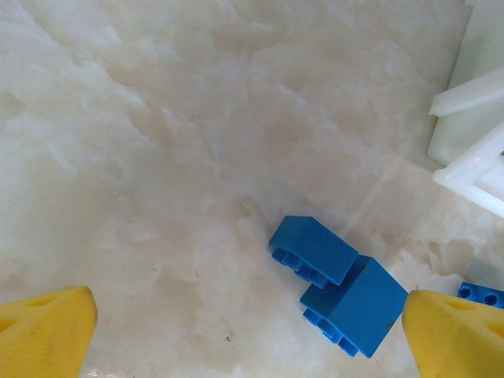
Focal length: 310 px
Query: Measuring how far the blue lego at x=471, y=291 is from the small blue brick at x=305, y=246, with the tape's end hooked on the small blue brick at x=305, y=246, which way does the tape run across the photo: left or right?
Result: Right.
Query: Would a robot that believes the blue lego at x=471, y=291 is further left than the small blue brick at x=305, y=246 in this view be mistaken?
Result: Yes.
